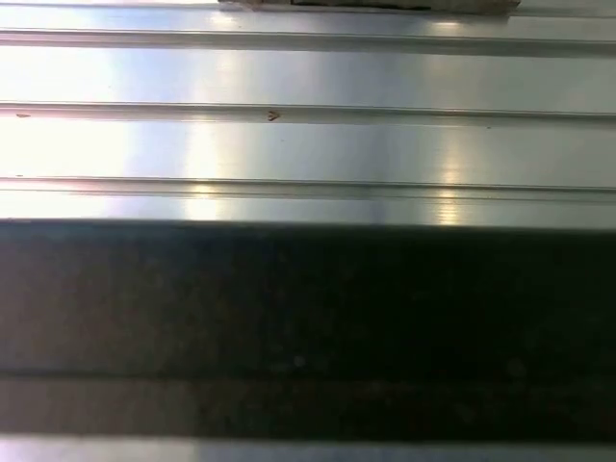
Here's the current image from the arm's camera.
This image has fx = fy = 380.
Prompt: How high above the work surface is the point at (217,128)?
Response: 0.0 in.

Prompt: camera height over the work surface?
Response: 7.9 in.

